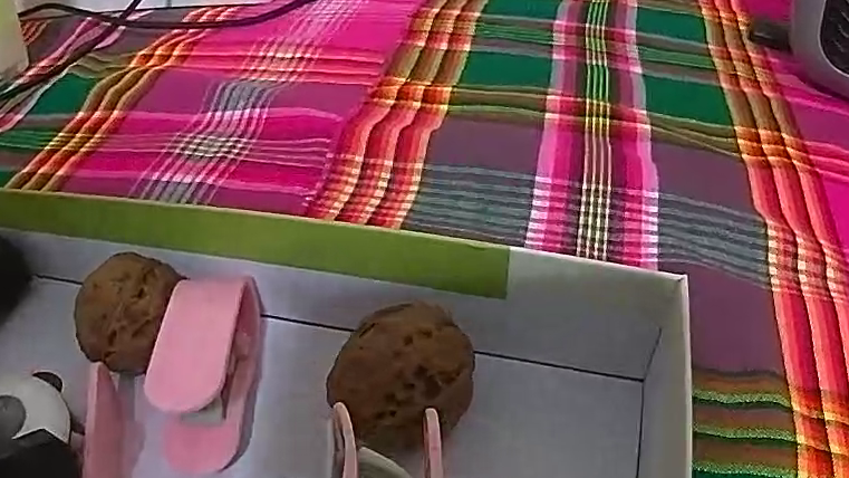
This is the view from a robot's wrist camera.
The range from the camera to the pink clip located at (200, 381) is 13.7 centimetres.
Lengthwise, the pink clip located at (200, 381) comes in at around 4.5 centimetres.
